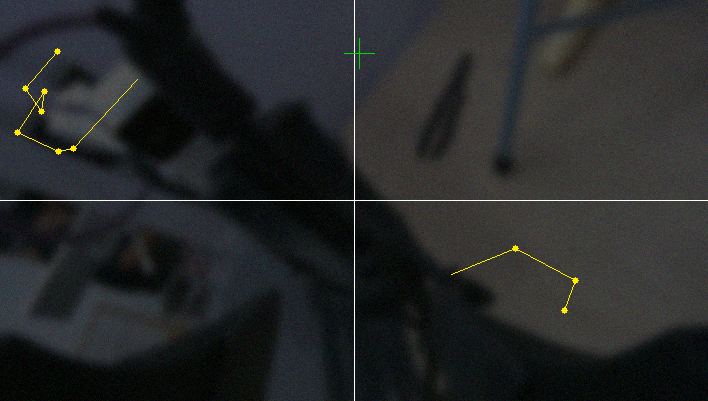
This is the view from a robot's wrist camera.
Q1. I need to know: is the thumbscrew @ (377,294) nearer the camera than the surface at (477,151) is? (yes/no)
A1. yes

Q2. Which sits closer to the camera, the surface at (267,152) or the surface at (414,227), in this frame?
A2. the surface at (267,152)

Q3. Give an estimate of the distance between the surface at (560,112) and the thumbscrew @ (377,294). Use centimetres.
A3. 35.0cm

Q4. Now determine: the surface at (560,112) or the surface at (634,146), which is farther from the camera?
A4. the surface at (560,112)

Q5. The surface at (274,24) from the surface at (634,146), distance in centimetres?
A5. 61.2cm

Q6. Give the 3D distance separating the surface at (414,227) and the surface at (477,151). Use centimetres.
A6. 13.0cm

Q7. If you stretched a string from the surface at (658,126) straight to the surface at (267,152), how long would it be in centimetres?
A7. 34.4cm

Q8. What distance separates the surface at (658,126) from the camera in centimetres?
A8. 30.7cm

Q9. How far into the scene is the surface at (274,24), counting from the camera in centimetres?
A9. 67.6cm

